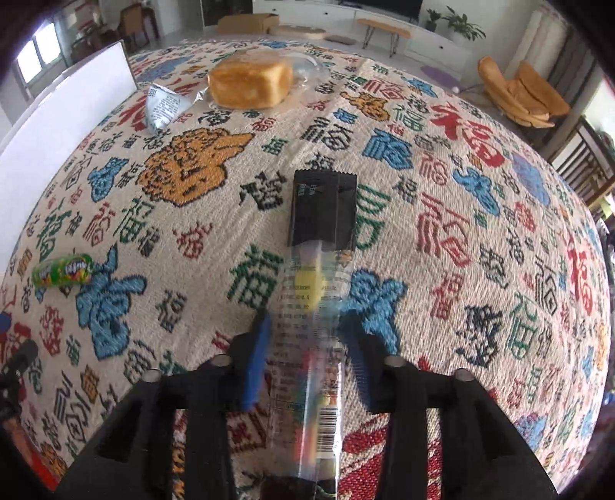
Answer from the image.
Out of the point at x=314, y=314 and the point at x=247, y=201, closest to the camera is the point at x=314, y=314.
The distance from the point at x=247, y=201 to the point at x=169, y=388 is 12.3 cm.
By my estimate, the point at x=358, y=67 is 26.1 cm from the camera.
